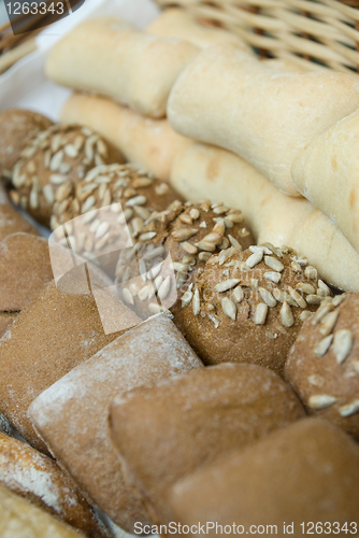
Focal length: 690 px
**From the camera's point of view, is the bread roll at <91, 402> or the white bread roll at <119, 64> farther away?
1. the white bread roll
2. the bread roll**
1

